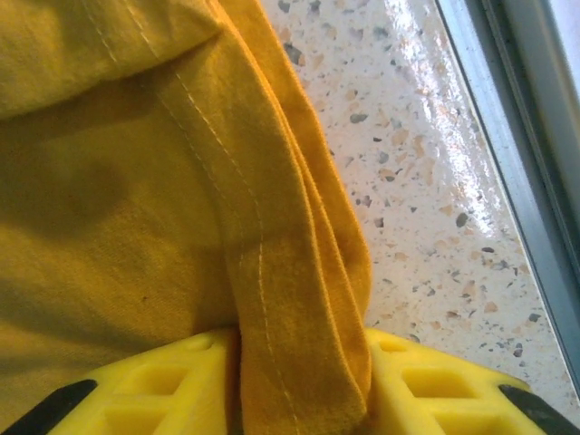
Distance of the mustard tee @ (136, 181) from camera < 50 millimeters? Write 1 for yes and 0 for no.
0
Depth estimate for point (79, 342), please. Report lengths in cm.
Roughly 8.0 centimeters.
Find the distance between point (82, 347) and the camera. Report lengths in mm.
Roughly 81 millimeters.
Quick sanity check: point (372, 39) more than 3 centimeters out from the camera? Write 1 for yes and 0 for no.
1
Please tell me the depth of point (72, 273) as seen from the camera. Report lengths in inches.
Roughly 3.0 inches.
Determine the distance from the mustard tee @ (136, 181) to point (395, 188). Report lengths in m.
Roughly 0.056 meters.
